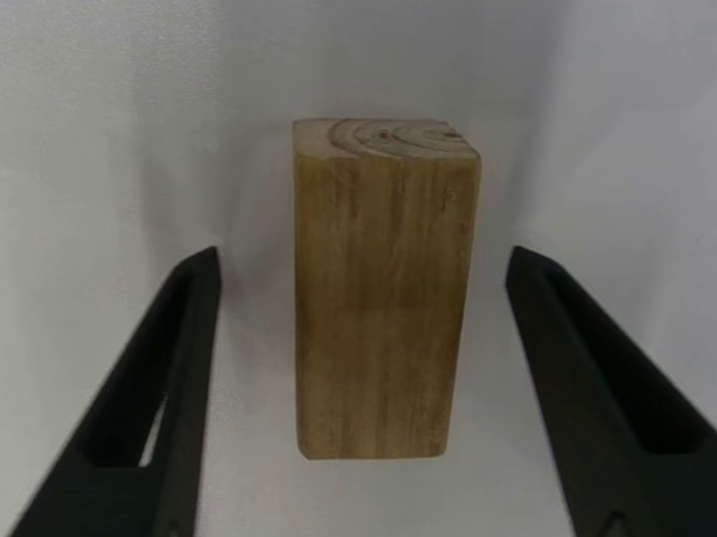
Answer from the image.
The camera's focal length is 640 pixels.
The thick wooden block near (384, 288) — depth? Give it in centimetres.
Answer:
10.9 centimetres
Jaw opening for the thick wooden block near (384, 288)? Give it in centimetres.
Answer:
3.0 centimetres
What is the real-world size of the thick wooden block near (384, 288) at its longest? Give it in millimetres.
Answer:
65 millimetres
